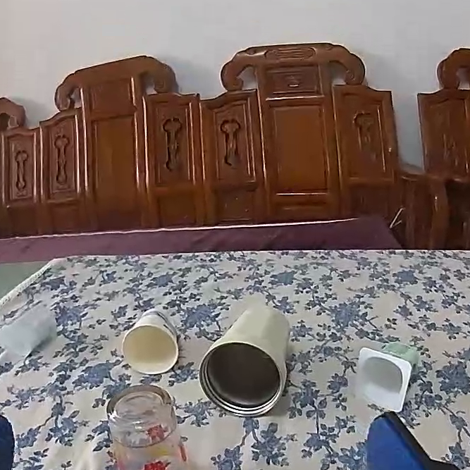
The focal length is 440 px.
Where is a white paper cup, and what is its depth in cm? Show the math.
Location: (151, 348)
Edges: (133, 326), (172, 366)
Apparent span = sqrt((172 - 133)^2 + (366 - 326)^2) = 56 px
Real span ≈ 7.2 cm
Distance from the camera = focal length * real span / apparent span = 440 * 7.2 / 56 = 56.6 cm
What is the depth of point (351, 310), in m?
0.646
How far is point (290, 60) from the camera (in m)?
1.358
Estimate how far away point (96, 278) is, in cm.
88.8
